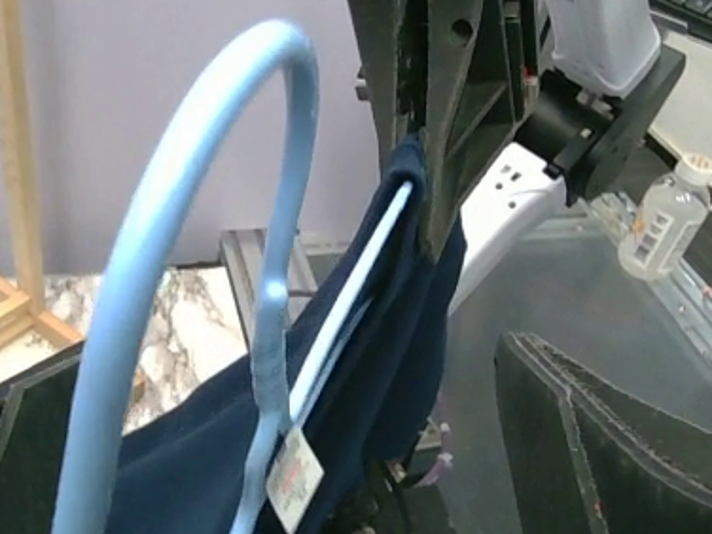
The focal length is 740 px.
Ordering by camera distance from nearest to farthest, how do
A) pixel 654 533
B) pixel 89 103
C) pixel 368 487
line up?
pixel 654 533 → pixel 368 487 → pixel 89 103

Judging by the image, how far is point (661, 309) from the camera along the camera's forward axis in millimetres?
899

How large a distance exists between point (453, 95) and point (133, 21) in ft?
1.559

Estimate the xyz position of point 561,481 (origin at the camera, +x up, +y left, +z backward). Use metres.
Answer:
(-0.030, -0.029, -0.105)

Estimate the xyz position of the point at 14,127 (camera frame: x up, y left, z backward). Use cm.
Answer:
(10.5, 25.7, -55.0)

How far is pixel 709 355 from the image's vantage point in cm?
84.8

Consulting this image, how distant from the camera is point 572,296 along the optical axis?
34.83 inches

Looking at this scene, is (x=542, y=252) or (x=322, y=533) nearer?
(x=322, y=533)

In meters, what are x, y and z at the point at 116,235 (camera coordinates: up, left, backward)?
(0.034, 0.258, -0.792)

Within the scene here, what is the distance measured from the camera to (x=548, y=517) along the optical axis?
0.366ft

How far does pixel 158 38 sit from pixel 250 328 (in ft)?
0.948

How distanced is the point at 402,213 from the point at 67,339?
509mm

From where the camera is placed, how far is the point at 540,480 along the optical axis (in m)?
0.116

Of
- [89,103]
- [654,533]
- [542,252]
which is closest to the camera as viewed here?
[654,533]

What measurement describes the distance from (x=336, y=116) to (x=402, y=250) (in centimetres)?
55.6

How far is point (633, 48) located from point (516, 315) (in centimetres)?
38.5

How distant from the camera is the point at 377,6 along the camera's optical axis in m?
0.265

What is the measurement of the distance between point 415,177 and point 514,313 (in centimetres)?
62.2

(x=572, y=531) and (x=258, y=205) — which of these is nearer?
(x=572, y=531)

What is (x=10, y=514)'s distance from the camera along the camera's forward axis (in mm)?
96

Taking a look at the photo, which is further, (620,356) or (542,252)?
(542,252)

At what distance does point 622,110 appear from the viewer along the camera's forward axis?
55.4 centimetres

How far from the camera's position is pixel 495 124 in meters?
0.304
